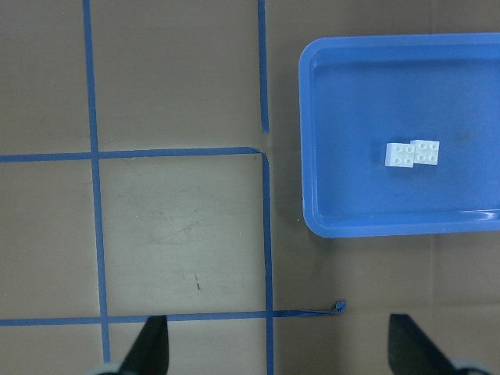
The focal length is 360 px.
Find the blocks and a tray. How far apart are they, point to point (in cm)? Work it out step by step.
Blocks: at (412, 154), depth ≈ 49.5 cm
Tray: at (351, 204), depth ≈ 52.1 cm
Gap in the image plane ≈ 10.3 cm
Depth gap = 52.1 - 49.5 = 2.6 cm
Total distance = √(gap in the image plane² + depth gap²) = √(10.3² + 2.6²) = 10.6 cm
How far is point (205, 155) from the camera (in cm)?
51.3
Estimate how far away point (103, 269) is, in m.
0.52
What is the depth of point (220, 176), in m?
0.52
